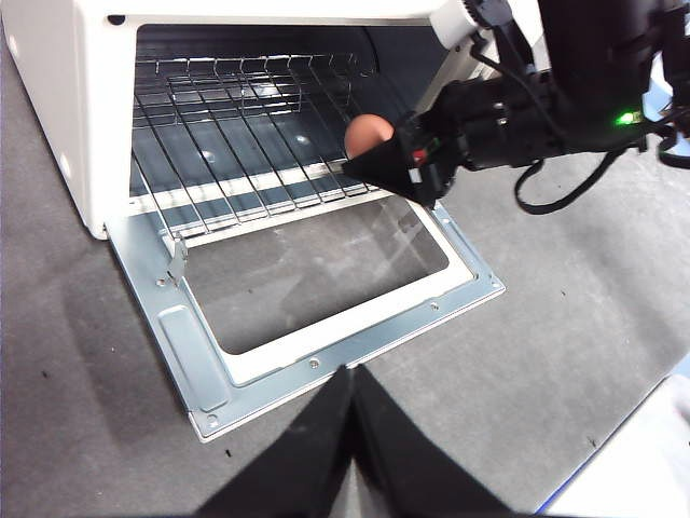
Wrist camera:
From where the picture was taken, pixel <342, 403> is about ten centimetres away.
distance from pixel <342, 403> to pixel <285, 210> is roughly thirty-three centimetres
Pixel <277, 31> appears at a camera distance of fifty centimetres.
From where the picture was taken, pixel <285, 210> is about forty-one centimetres away.
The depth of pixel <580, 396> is forty-seven centimetres.
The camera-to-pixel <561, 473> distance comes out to forty-one centimetres.
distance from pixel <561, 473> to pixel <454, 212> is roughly twenty-eight centimetres
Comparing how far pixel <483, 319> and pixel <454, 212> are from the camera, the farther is pixel <454, 212>.
